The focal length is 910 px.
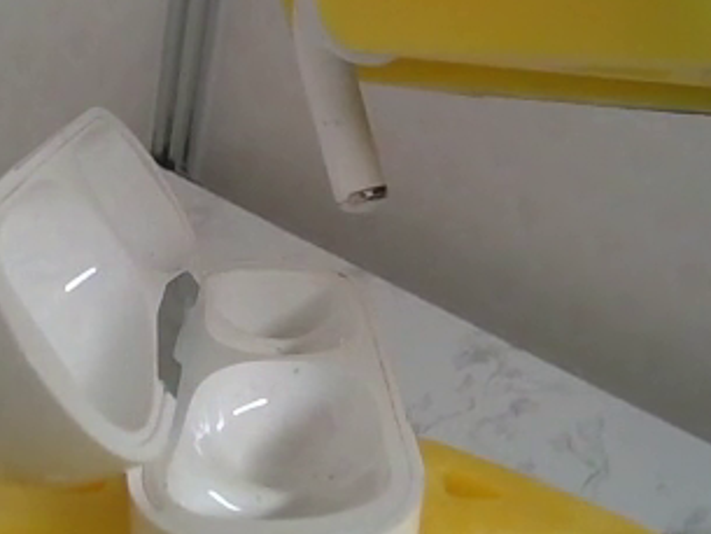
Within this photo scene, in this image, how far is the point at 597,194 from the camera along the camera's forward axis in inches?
28.22

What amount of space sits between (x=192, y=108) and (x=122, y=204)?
799 mm

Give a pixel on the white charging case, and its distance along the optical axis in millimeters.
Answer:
[271,504], 67 millimeters

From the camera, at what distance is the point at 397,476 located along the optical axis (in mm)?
68

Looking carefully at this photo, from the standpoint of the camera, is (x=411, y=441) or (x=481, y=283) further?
(x=481, y=283)

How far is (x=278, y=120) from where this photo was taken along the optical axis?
0.83m

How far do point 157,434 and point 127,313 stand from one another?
12mm

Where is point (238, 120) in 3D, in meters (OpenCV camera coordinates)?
(-0.112, -0.140, 0.856)

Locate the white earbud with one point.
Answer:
[339,131]

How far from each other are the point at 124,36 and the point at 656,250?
1.541ft

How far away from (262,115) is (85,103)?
6.55 inches

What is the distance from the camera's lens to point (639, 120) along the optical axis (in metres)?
0.68

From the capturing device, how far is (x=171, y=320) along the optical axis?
3.25 inches

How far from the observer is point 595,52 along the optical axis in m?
0.07

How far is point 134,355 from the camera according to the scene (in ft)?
0.23

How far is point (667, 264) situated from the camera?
0.71m

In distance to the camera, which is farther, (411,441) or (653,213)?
(653,213)

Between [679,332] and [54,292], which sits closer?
[54,292]

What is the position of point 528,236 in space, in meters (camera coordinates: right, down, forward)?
(0.139, -0.026, 0.757)
